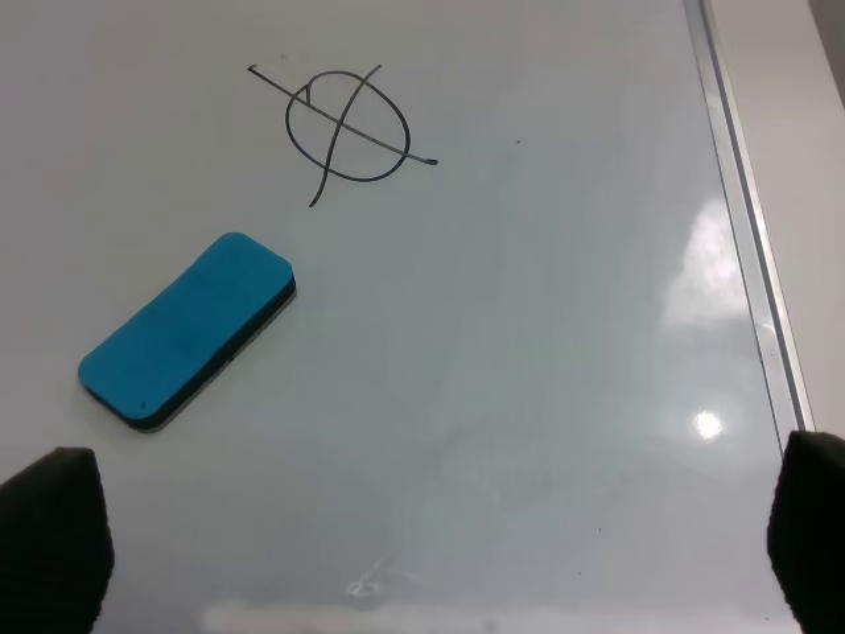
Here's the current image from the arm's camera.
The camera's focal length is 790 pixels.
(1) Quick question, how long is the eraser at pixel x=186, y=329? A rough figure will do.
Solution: 0.11 meters
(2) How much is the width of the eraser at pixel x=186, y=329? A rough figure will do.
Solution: 0.05 meters
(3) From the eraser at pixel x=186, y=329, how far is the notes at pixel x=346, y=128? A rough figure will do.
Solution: 0.17 meters
